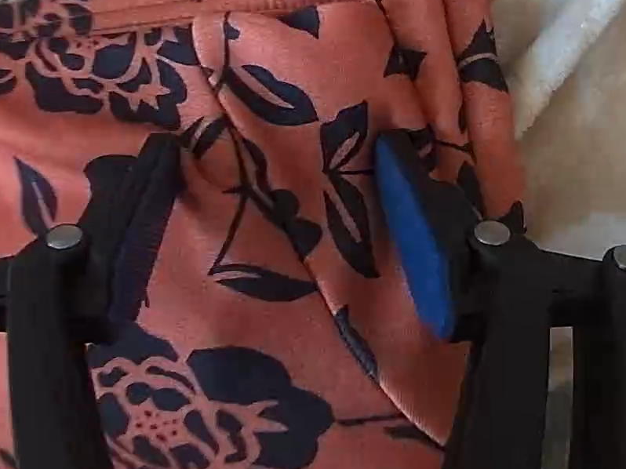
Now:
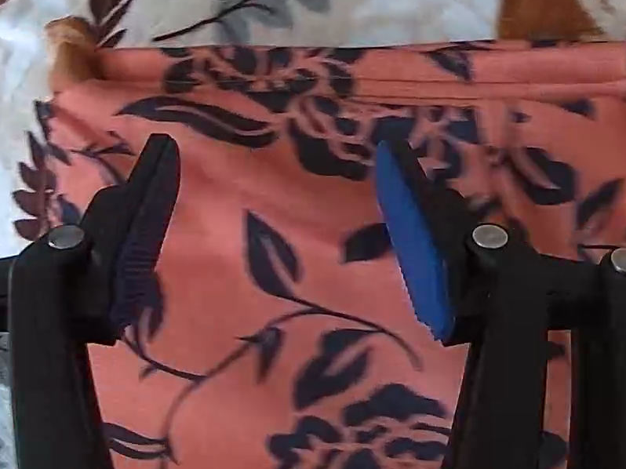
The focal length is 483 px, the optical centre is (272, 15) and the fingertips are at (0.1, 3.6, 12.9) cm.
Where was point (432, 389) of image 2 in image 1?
[164, 327]
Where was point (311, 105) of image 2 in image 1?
[45, 46]
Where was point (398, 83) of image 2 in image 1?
[127, 12]
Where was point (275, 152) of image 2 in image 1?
[20, 97]
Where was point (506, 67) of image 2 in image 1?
out of view
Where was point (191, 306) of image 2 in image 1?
out of view
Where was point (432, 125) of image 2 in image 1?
[149, 50]
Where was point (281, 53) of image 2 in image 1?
[31, 3]
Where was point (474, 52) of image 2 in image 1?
out of view
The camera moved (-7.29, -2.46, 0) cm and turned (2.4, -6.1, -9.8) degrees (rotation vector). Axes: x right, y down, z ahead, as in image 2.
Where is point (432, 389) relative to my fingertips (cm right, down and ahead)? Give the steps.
Same point in image 1: (164, 327)
Lens distortion: too large to triangulate
Depth ≈ 9.6 cm
Right of the camera ≈ 4.3 cm
Down from the camera ≈ 10.1 cm
Offset = (right, down, depth) - fingertips = (4.3, 10.1, 9.6) - (0.1, 3.6, 12.9) = (4.2, 6.5, -3.3) cm
Would closing now pinch that exact spot? no
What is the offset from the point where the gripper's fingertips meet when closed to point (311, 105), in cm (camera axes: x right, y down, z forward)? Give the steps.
Same point in image 1: (45, 46)
Lens distortion: too large to triangulate
Depth ≈ 16.1 cm
Right of the camera = (x - centre x) × depth / focal length = (311 - 272) × 16.1 / 483 = 1.3 cm
Down from the camera = (y - centre y) × depth / focal length = (105 - 15) × 16.1 / 483 = 3.0 cm
Offset = (right, down, depth) - fingertips = (1.3, 3.0, 16.1) - (0.1, 3.6, 12.9) = (1.2, -0.6, 3.2) cm
Would closing now pinch that exact spot? no
